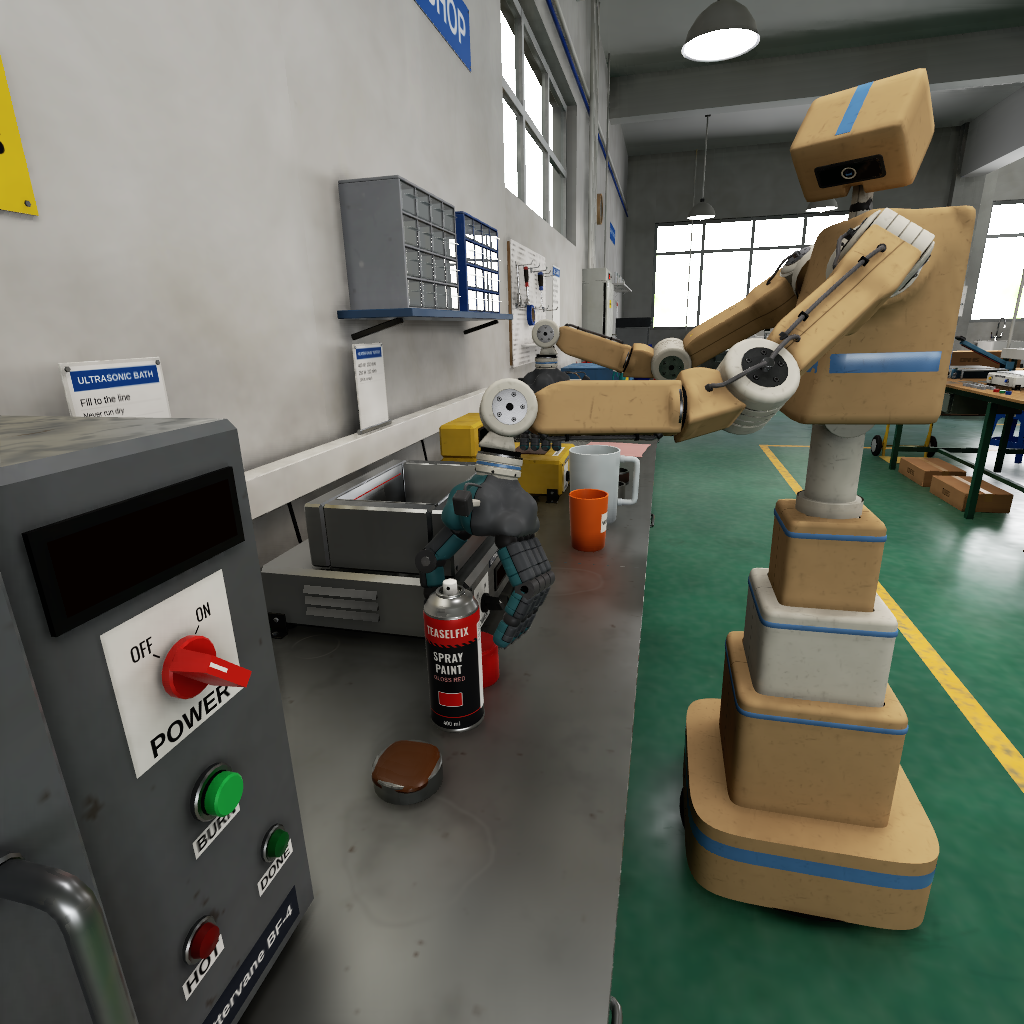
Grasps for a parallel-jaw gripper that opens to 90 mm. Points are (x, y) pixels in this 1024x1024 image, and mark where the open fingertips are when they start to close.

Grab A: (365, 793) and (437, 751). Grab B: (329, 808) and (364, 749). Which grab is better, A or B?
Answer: A

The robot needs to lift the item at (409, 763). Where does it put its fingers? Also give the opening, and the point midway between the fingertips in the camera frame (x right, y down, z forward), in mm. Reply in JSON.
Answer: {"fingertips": [[363, 784], [450, 768]], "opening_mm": 90, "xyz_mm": [-108, 275, 612]}

